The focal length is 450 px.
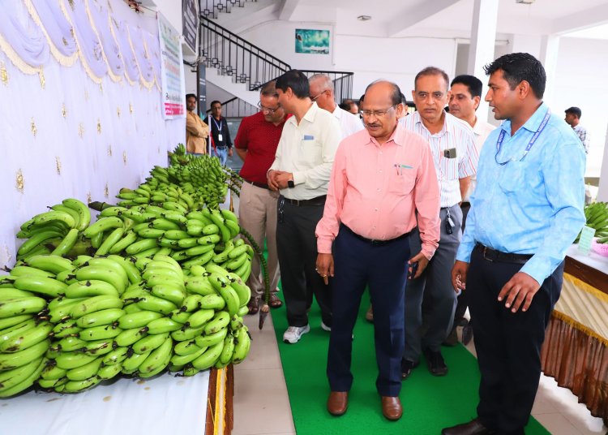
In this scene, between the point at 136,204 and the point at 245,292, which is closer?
the point at 245,292

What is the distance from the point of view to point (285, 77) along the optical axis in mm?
2812

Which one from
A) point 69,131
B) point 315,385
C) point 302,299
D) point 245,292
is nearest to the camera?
point 245,292

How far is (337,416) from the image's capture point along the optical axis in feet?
7.68

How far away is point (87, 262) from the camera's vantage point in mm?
1422

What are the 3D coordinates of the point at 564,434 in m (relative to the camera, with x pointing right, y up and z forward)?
(1.31, -1.09, 2.25)

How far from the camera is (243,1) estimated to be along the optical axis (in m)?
13.4

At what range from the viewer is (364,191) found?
2105mm

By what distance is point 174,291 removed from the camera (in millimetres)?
1316

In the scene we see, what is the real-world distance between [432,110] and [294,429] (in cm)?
182

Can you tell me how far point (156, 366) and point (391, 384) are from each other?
146cm

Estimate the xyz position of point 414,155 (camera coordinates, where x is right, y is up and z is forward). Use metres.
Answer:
(0.52, 0.29, 2.09)

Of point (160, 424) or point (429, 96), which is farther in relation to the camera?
point (429, 96)

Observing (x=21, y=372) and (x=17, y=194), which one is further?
(x=17, y=194)

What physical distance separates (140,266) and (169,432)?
579 mm

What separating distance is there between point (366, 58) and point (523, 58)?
13.2 meters

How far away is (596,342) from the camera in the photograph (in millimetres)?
2248

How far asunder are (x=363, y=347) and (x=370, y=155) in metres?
1.57

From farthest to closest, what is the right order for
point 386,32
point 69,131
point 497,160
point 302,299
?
point 386,32 > point 302,299 > point 69,131 > point 497,160

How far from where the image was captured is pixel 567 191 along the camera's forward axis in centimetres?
161

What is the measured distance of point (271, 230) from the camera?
134 inches

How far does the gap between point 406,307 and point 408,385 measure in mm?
460

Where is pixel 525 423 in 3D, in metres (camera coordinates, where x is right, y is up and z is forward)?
(0.95, -0.88, 1.91)
